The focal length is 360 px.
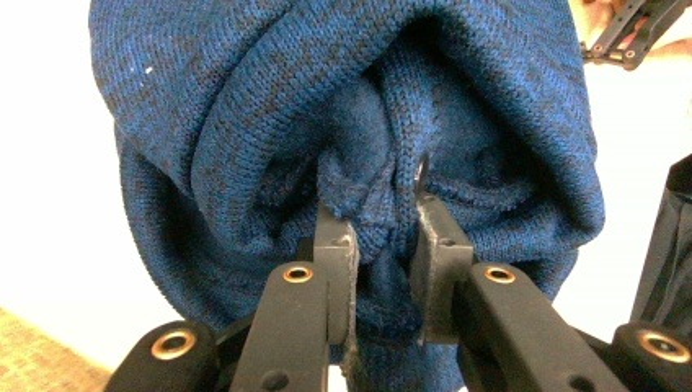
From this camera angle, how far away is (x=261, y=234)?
96 mm

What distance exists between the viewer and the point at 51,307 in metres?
0.23

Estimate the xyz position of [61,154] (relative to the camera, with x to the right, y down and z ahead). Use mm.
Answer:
(-208, -31, 256)

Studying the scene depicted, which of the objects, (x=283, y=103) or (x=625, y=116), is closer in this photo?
(x=283, y=103)

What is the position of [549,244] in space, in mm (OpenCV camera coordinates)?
(55, 13, 95)

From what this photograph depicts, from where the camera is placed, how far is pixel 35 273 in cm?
23.5

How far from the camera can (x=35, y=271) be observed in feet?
0.77

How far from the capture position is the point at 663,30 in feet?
0.90

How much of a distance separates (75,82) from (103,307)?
6.69 inches

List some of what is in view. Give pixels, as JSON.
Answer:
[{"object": "blue knit", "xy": [371, 123]}]

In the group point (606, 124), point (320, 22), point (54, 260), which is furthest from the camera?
point (606, 124)

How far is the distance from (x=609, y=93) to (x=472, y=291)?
34.5cm

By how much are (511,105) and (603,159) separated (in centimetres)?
29.1

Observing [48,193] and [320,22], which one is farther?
[48,193]

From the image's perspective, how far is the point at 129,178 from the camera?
0.320 ft

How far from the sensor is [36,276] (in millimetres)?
235

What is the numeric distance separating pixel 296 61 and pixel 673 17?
342 mm

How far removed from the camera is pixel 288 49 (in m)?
0.07
